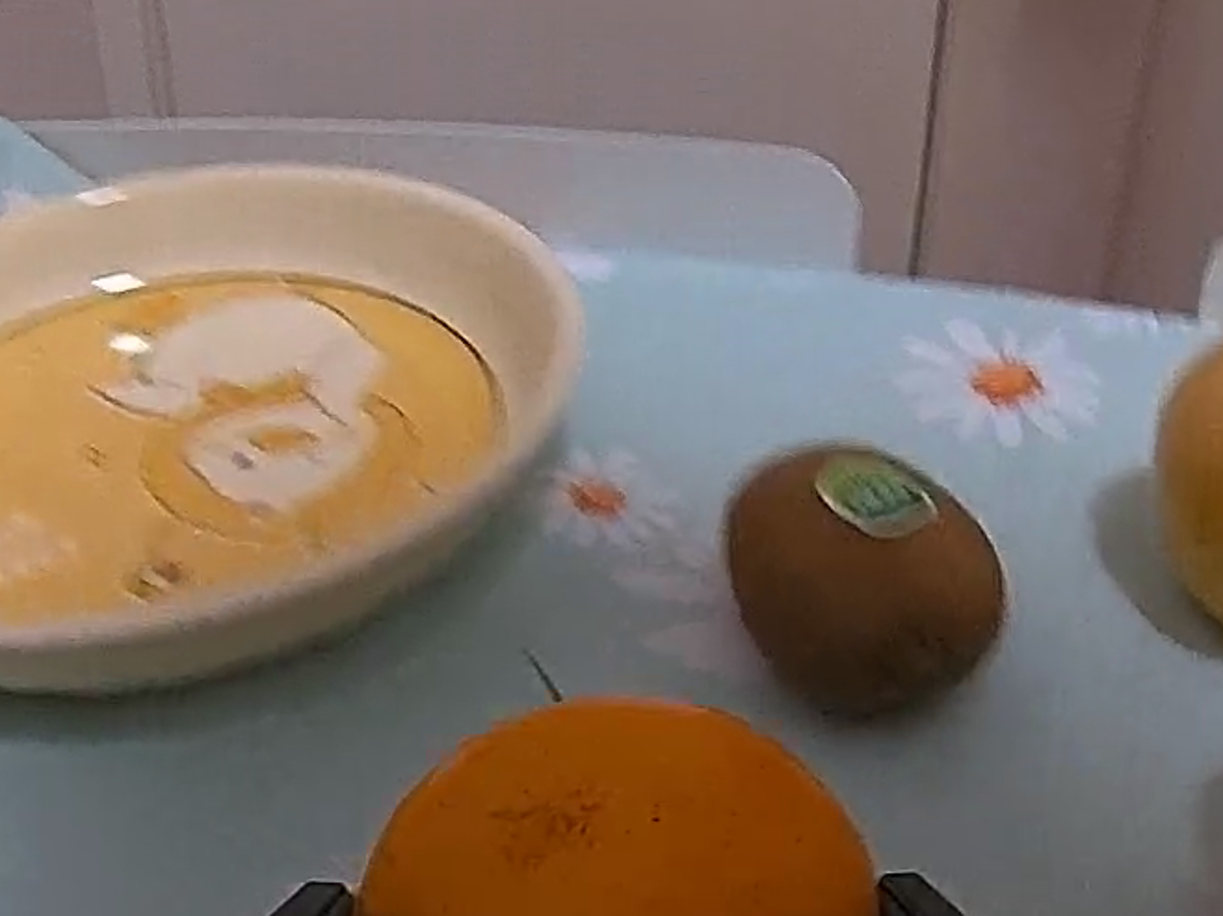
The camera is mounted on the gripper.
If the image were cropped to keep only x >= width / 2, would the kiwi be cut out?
no
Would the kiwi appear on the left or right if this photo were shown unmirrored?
right
